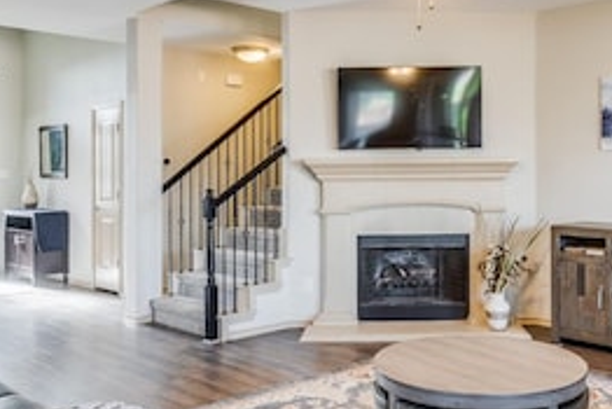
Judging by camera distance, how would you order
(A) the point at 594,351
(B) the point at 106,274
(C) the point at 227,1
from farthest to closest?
(B) the point at 106,274
(C) the point at 227,1
(A) the point at 594,351

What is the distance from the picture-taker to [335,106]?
606 centimetres

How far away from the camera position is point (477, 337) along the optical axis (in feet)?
11.8

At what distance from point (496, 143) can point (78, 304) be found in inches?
180

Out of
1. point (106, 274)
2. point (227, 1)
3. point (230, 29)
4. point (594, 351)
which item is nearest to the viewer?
point (594, 351)

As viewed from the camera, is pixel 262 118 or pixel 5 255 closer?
pixel 262 118

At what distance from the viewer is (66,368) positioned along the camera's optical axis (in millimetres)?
5183

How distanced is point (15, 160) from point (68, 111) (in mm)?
1387

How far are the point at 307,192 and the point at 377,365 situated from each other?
3101mm

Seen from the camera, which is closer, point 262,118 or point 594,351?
point 594,351

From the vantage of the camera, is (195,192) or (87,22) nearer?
(87,22)

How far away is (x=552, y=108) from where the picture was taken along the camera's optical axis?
18.8 ft

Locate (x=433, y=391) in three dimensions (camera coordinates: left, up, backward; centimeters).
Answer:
(-53, -75, -281)

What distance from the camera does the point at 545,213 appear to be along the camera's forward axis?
5836 millimetres

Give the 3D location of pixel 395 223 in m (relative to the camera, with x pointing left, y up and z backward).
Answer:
(-0.81, -0.15, -6.04)

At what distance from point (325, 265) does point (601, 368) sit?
2.45 meters

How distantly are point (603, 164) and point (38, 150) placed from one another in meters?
7.20

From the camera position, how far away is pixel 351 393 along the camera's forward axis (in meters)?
4.24

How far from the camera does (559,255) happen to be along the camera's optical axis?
16.9 ft

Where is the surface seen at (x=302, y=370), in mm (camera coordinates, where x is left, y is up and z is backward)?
(-8, -1101, -4810)

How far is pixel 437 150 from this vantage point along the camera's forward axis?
5905 mm

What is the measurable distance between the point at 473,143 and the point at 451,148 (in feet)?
0.61

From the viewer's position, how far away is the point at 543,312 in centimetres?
587
